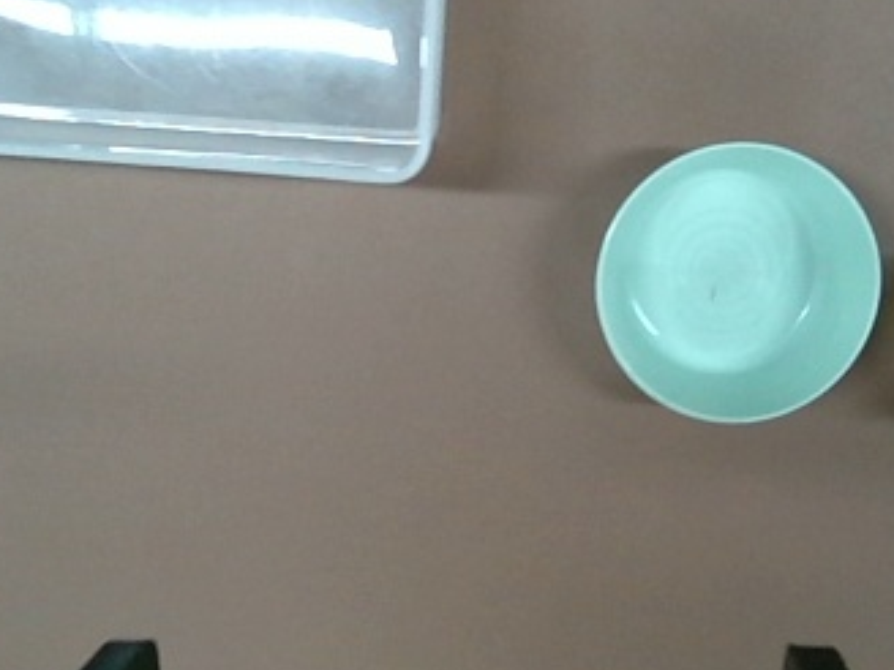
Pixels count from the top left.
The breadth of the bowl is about 0.120 m.
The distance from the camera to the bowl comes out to 0.489 m.
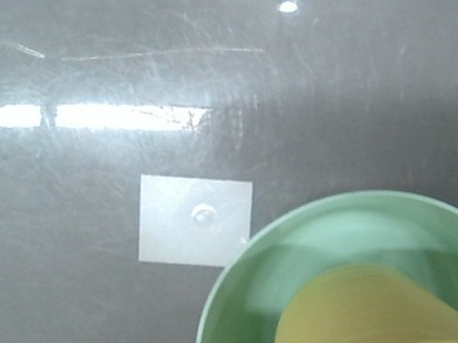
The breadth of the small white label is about 0.044 m.
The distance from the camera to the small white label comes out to 0.225 m.
